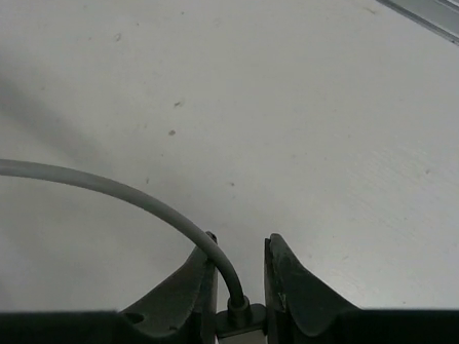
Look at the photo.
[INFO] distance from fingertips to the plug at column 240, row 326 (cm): 3.6
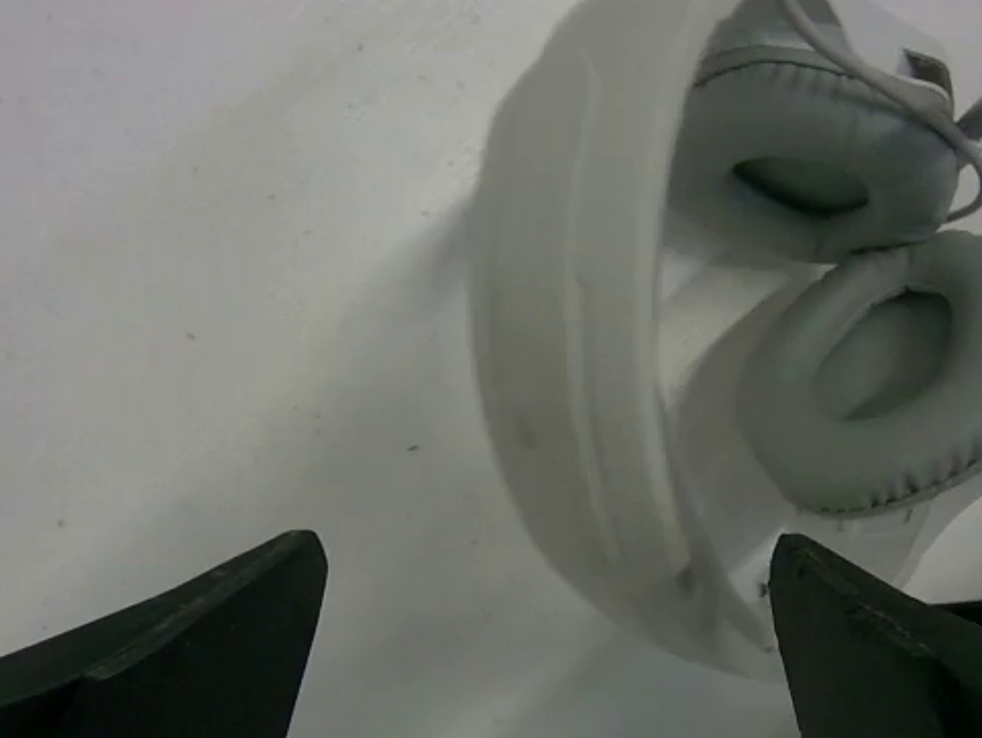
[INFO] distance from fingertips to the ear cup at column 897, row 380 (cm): 15.7
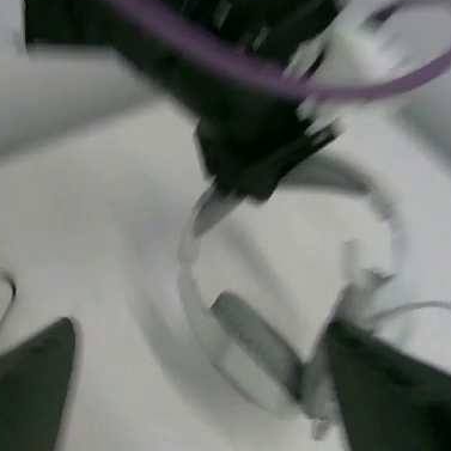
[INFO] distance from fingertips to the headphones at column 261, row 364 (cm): 21.5
